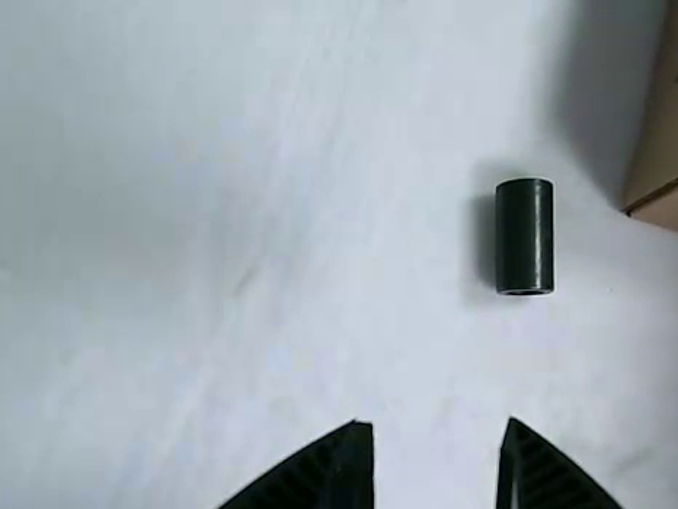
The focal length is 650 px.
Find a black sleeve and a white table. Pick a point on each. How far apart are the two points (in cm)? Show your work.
Black sleeve: at (525, 239), depth ≈ 21.1 cm
White table: at (160, 218), depth ≈ 21.7 cm
Gap across the image ≈ 12.0 cm
Depth gap = 21.7 − 21.1 = 0.6 cm
Distance = √(gap across the image² + depth gap²) = √(12.0² + 0.6²) = 12.0 cm
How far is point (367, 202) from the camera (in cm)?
22.6
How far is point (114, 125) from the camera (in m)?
0.218
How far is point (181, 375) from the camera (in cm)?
21.4
